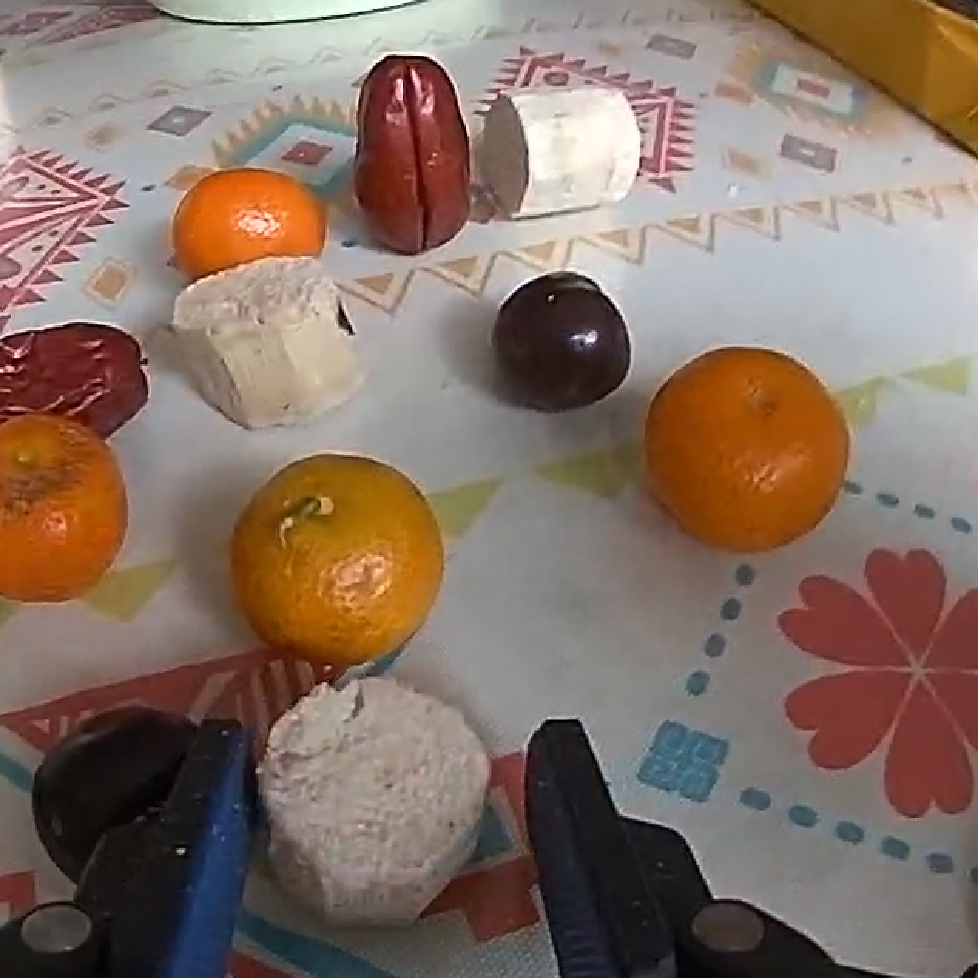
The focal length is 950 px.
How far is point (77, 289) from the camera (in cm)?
23.4
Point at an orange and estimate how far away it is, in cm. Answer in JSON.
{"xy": [744, 431], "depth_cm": 14.5}
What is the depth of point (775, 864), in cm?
12.6
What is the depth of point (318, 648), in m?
0.14
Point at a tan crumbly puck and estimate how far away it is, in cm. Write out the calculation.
Location: (375, 779)
Edges: (261, 801), (485, 801)
Span in the image = 485 - 261 = 224 px
True span ~ 2.6 cm
Distance from the camera = focal length * true span / span in the image = 950 * 2.6 / 224 = 11.0 cm
